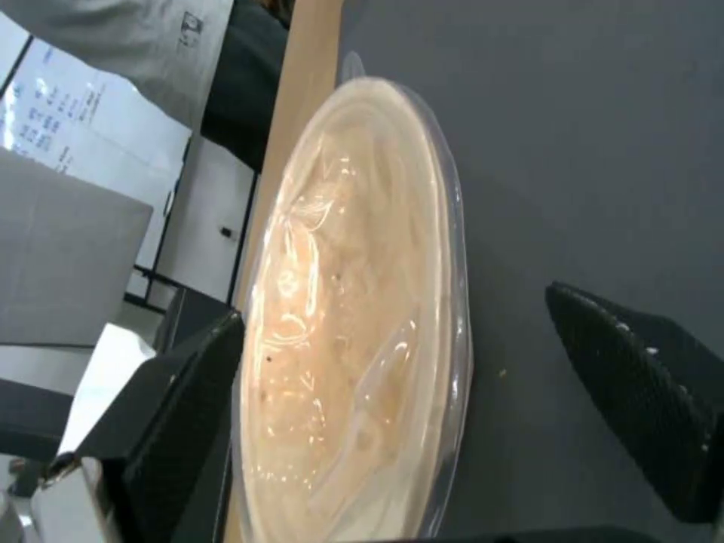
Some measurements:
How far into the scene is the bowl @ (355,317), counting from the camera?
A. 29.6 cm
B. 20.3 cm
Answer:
B.
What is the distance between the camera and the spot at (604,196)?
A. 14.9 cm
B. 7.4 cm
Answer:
A.
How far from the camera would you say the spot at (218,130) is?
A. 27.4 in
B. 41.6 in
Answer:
B.
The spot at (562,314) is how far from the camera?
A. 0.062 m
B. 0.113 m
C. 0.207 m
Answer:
B.
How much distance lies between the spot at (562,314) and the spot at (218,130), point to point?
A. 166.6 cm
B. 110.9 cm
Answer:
B.
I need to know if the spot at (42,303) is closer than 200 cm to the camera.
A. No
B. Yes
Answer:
B.
